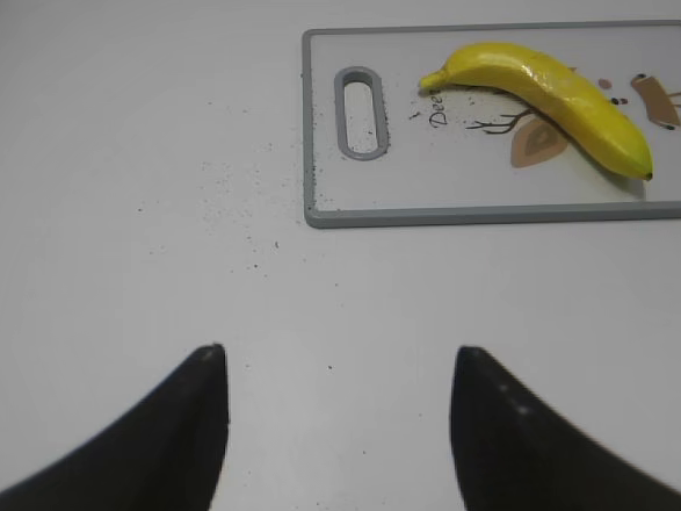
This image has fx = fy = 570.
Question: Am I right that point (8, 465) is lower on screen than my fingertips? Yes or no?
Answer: Yes.

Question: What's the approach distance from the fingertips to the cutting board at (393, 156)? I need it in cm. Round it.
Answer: Around 33 centimetres to go.

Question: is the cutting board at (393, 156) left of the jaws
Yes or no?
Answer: no

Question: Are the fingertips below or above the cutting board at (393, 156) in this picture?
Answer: The fingertips appear below the cutting board at (393, 156) in the picture.

